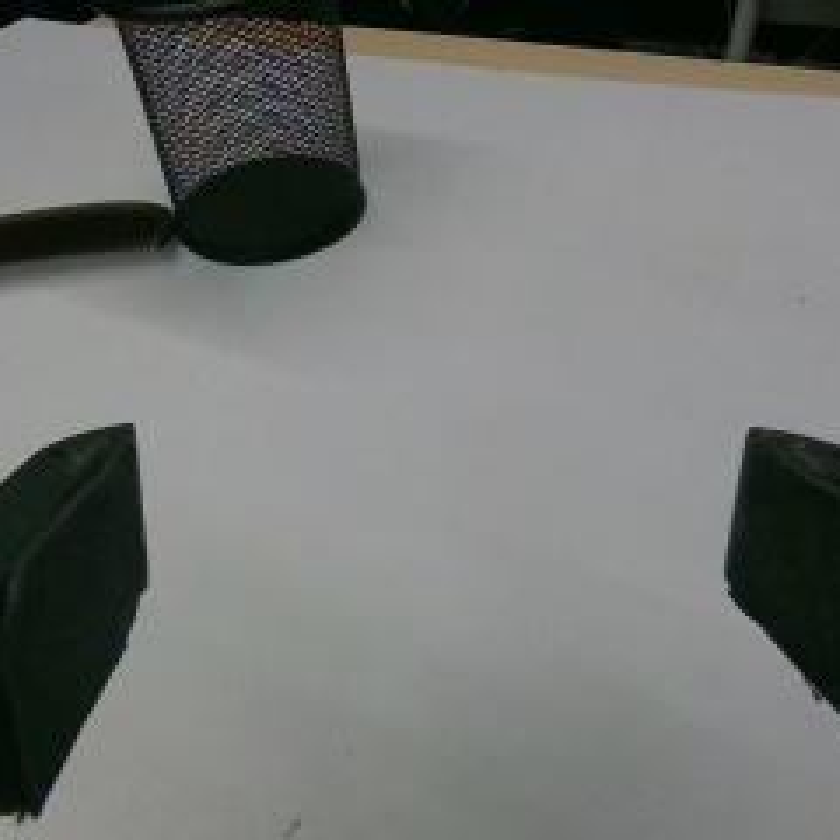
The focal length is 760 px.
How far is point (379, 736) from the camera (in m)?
0.17
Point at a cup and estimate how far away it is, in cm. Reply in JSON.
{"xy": [232, 61], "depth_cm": 25.3}
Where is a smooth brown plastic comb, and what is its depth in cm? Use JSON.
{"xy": [110, 225], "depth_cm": 32.0}
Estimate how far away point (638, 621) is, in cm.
18.2
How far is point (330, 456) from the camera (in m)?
0.23
